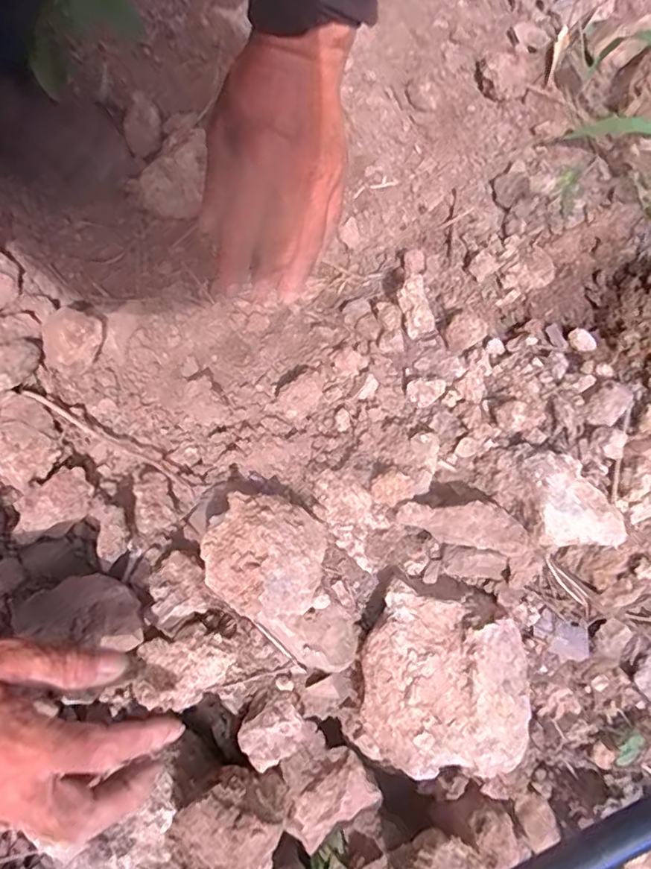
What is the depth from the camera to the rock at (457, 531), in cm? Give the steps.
Opposite edges: (396, 513), (533, 542)
Actual size parallel to the image plane ≈ 10.6 cm
Size in the image = sqrt((533 - 396)^2 + (542 - 513)^2) = 140 px
Focal length ≈ 560 px
Depth = focal length * actual size / size in the image = 560 * 10.6 / 140 = 42.4 cm
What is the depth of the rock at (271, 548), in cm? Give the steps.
Opposite edges: (199, 547), (327, 547)
Actual size parallel to the image plane ≈ 9.4 cm
Size in the image = 327 - 199 = 128 px
Depth = focal length * actual size / size in the image = 560 * 9.4 / 128 = 41.1 cm
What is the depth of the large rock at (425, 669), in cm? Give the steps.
Opposite edges: (413, 589), (413, 779)
Actual size parallel to the image plane ≈ 14.2 cm
Size in the image = 779 - 589 = 190 px
Depth = focal length * actual size / size in the image = 560 * 14.2 / 190 = 41.9 cm
